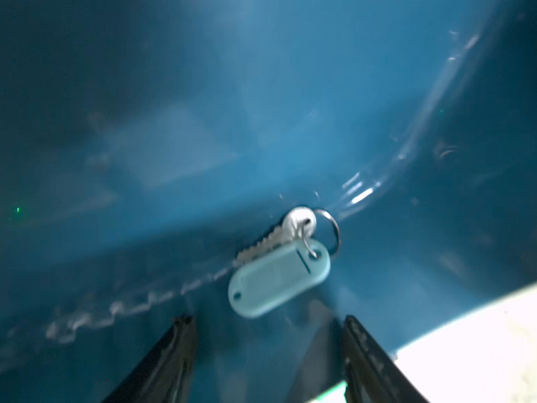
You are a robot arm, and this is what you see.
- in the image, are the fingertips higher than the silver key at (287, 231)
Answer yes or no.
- no
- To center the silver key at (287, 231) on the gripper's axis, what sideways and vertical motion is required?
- 9 millimetres right; 20 millimetres up
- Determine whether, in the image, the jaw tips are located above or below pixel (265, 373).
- above
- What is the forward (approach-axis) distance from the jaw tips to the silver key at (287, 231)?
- ~36 millimetres
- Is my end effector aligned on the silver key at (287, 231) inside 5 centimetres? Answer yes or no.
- yes
